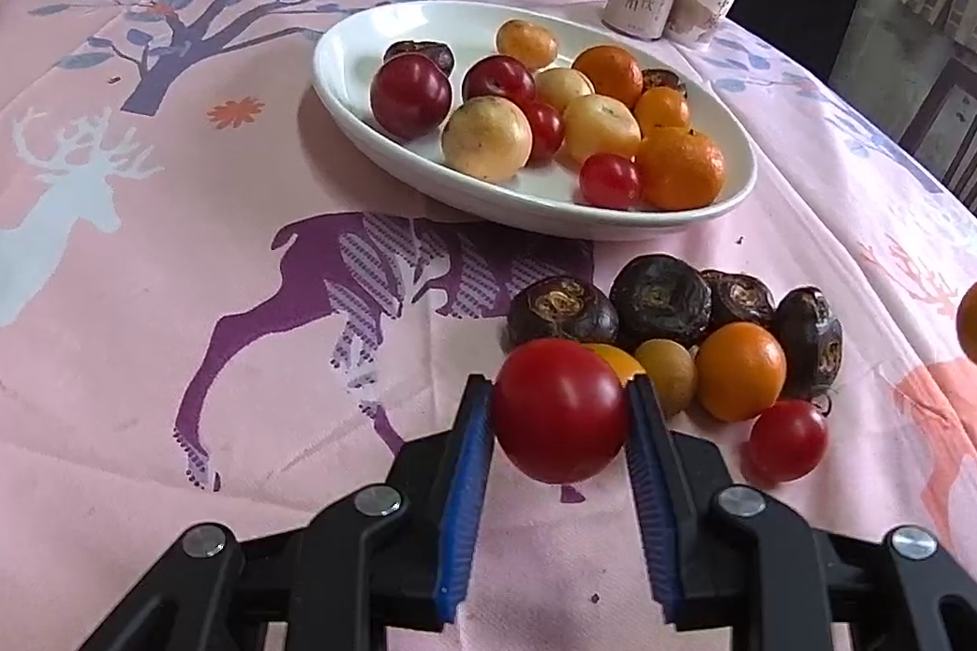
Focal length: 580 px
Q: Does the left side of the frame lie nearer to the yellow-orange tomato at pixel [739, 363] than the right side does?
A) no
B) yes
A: A)
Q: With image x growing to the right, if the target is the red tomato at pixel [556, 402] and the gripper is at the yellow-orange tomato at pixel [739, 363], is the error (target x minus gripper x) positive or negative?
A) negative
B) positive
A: A)
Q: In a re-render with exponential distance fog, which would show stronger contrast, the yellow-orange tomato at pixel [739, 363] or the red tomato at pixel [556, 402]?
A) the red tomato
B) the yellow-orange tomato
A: A)
